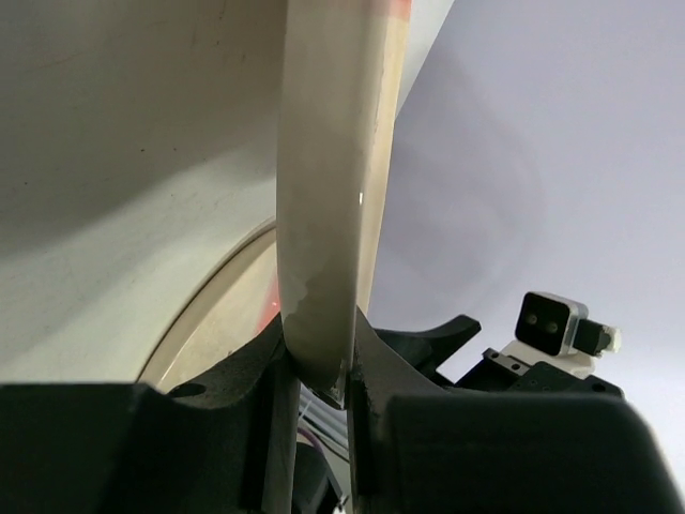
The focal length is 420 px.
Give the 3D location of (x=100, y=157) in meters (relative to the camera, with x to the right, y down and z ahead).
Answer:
(-0.068, -0.029, 0.117)

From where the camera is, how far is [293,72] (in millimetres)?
62

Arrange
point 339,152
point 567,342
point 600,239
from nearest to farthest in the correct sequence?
point 339,152, point 567,342, point 600,239

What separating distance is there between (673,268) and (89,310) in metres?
0.52

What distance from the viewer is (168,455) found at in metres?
0.04

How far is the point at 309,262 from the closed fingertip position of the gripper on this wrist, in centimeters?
7.2

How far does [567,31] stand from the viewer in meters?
0.38

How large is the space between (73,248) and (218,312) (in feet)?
0.47

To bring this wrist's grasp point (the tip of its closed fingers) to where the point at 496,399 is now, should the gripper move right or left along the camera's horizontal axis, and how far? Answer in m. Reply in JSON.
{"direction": "right", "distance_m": 0.018}

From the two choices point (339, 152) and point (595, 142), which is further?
point (595, 142)

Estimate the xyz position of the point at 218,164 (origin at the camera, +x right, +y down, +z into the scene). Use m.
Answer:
(-0.051, -0.040, 0.175)

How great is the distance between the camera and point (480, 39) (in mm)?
410

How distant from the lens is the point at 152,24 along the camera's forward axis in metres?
0.11

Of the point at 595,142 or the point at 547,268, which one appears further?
the point at 547,268

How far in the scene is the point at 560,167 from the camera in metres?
0.43

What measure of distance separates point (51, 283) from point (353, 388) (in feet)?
0.35

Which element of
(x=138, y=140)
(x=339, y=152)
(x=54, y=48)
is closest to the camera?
(x=339, y=152)

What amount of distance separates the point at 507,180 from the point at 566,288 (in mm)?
147

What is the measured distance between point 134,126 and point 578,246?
0.47 meters

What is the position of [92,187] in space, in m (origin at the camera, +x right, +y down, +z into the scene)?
(-0.072, -0.021, 0.121)

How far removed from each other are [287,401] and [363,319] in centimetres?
3.7

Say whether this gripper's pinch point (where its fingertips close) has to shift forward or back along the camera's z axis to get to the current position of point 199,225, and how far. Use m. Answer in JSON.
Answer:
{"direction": "forward", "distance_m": 0.042}

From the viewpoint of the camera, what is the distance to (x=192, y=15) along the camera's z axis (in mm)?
116

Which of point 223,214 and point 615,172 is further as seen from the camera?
point 615,172

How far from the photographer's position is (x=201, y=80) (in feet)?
0.44

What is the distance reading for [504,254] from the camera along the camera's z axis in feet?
1.64

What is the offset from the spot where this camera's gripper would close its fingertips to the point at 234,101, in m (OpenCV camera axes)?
(-0.034, -0.077, 0.008)
